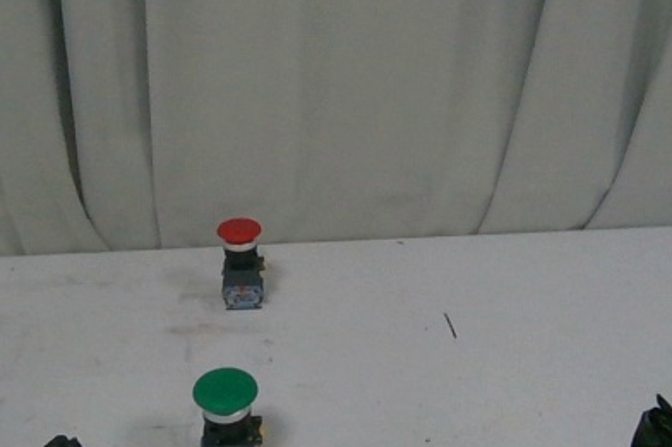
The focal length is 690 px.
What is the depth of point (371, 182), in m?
0.67
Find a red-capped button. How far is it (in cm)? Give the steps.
Position in the image: (237, 230)
Edge pixels: (218, 231), (261, 231)
Size in pixels = 261 - 218 = 43 px
True size ≈ 3.6 cm
Depth = focal length × true size / size in pixels = 690 × 3.6 / 43 = 57.8 cm
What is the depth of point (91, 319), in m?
0.61
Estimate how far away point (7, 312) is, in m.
0.62
